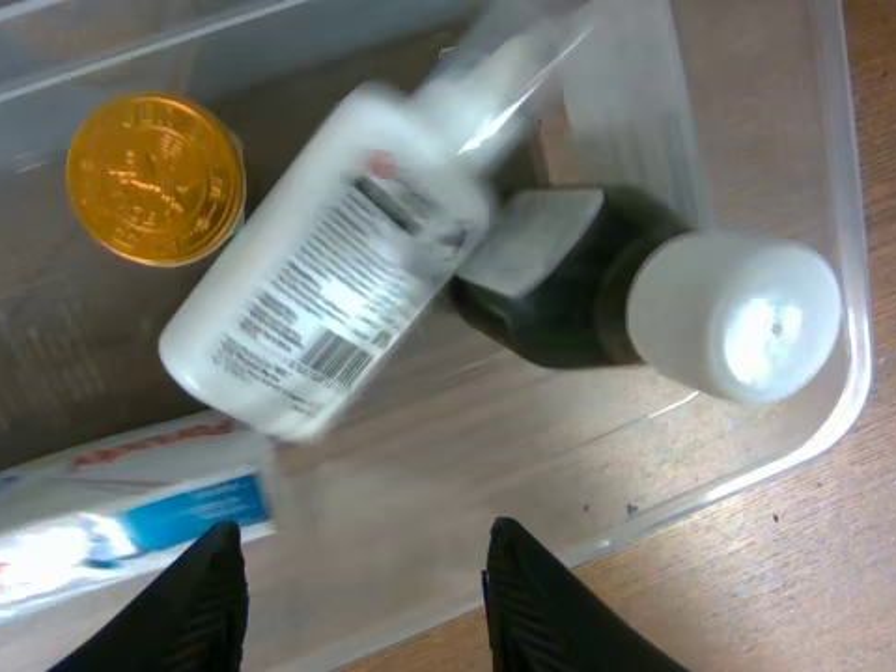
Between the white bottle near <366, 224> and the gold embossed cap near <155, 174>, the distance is 5.6 cm.
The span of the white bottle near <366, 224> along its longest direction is 13.7 cm.
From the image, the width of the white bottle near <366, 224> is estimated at 5.3 cm.
